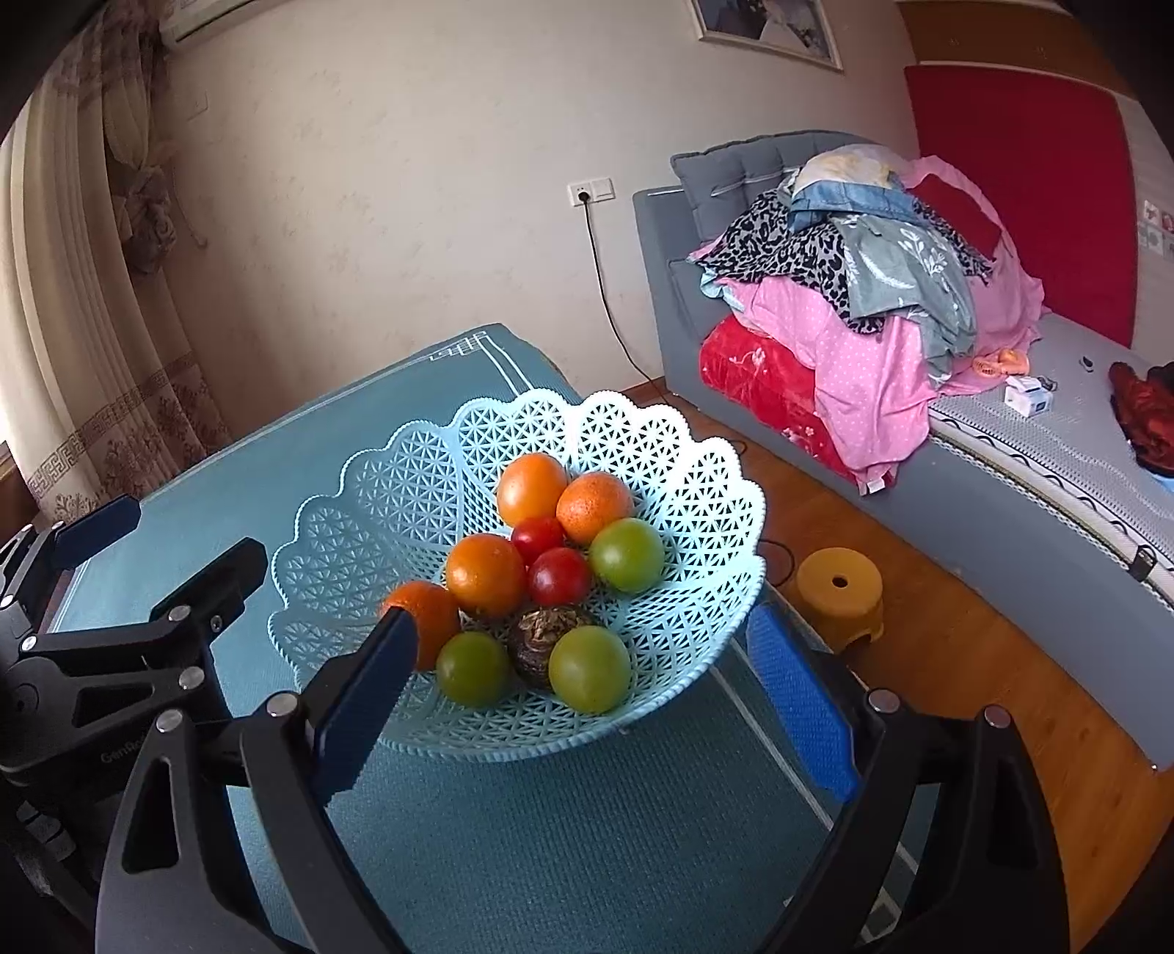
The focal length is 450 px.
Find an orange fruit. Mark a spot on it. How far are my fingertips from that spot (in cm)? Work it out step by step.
Where the fingertips would meet: pixel (586, 608), depth ≈ 12.9 cm
Orange fruit: pixel (593, 501), depth ≈ 21.2 cm
Forward = object depth - fingertip depth = 21.2 - 12.9 = 8.3 cm
Right of the fingertips ≈ 0.4 cm
Down from the fingertips ≈ -2.8 cm
Distance = √(forward² + right² + down²) = √(8.3² + 0.4² + (-2.8)²) = 8.8 cm
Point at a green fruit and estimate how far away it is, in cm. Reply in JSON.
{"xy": [588, 660], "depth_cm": 13.1}
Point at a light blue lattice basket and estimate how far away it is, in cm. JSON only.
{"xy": [409, 498], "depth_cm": 24.5}
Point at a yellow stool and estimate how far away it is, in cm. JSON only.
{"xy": [837, 581], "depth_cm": 81.4}
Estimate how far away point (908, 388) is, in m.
0.823
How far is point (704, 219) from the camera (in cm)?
141.8
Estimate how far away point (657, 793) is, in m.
0.130
